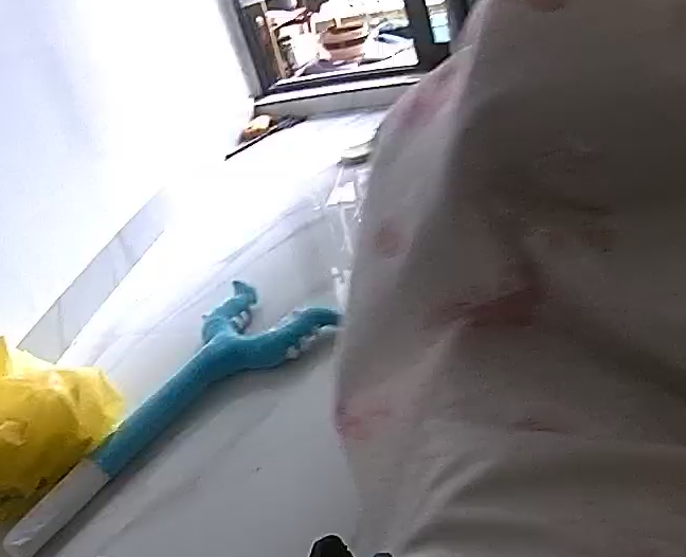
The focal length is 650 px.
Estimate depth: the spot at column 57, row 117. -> It's roughly 128.8 centimetres from the lens.
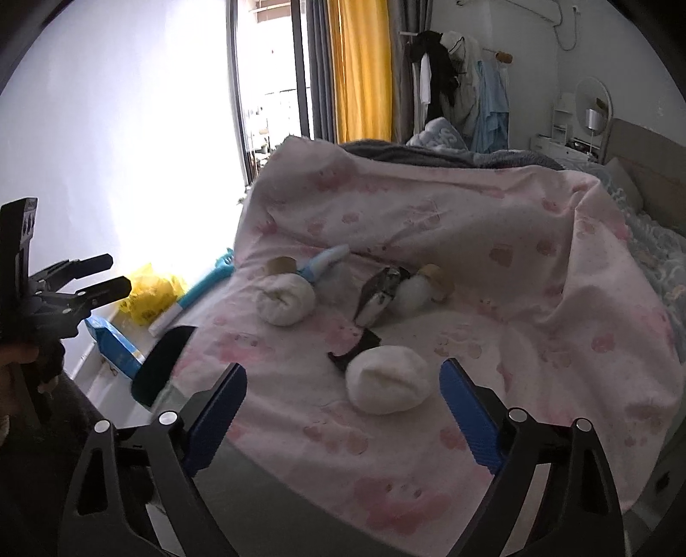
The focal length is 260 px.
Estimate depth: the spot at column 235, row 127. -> It's roughly 191.2 centimetres from the lens.
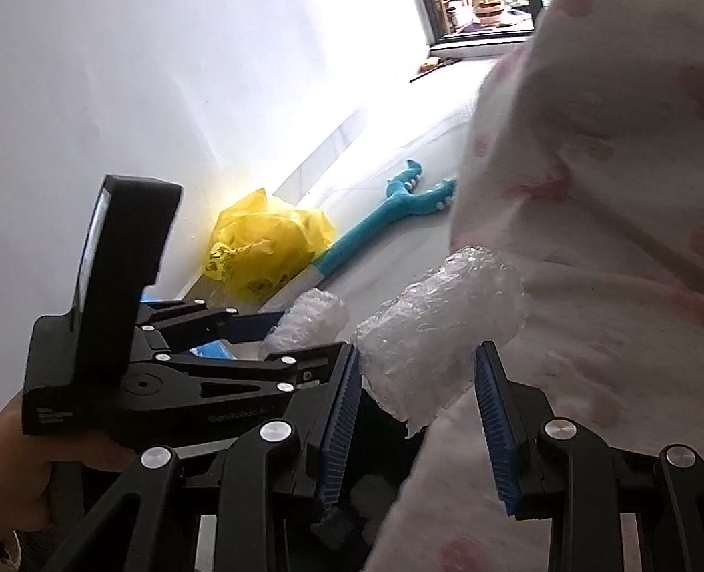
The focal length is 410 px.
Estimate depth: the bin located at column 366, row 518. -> It's roughly 55.5 centimetres from the lens.
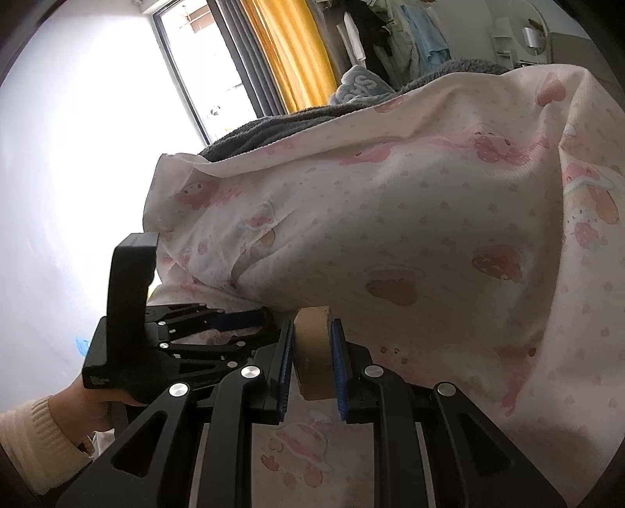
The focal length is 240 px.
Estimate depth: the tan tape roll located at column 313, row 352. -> It's roughly 11.2 centimetres from the lens.
